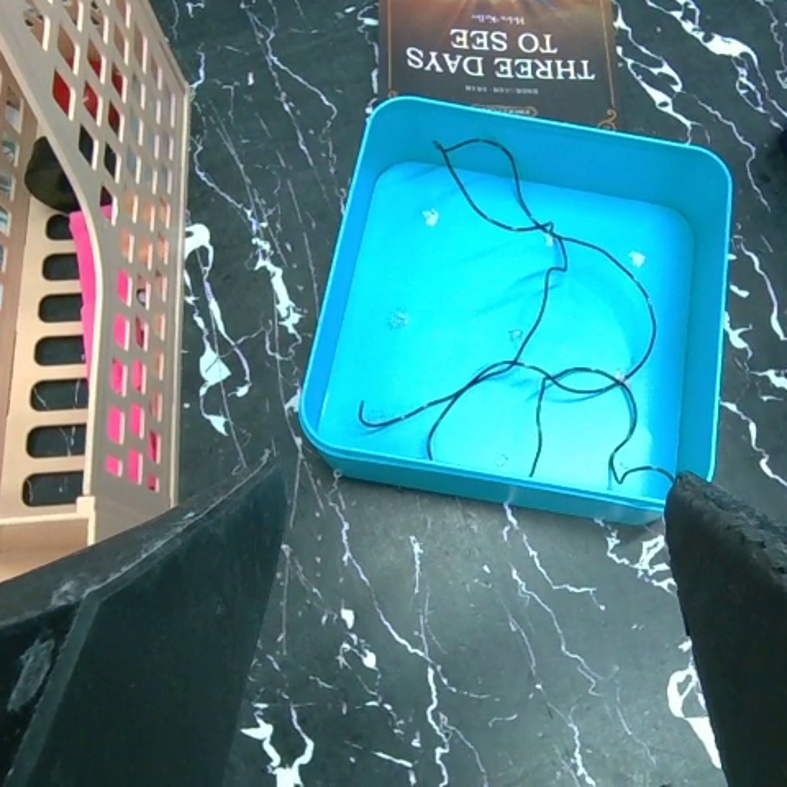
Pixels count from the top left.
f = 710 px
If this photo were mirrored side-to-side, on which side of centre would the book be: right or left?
Left.

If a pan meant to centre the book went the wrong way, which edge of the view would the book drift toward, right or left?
Right.

